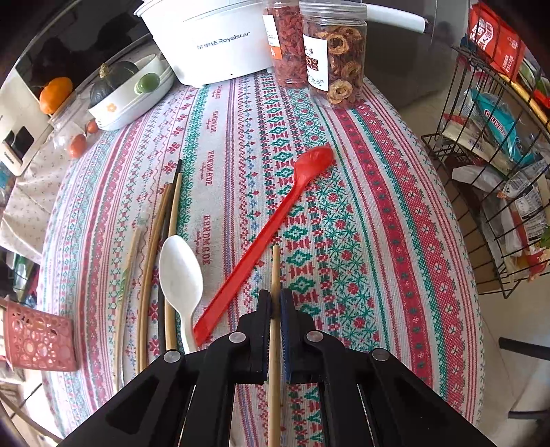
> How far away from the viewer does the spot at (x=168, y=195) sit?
It's about 6.8 inches away.
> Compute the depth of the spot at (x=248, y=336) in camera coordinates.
3.0 inches.
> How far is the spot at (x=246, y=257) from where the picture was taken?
Looks like 5.5 inches.
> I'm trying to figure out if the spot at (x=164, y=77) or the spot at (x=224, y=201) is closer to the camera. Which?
The spot at (x=224, y=201) is nearer the lens.
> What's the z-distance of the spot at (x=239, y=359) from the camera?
Depth: 2.7 inches.
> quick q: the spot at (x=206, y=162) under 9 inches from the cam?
Yes.
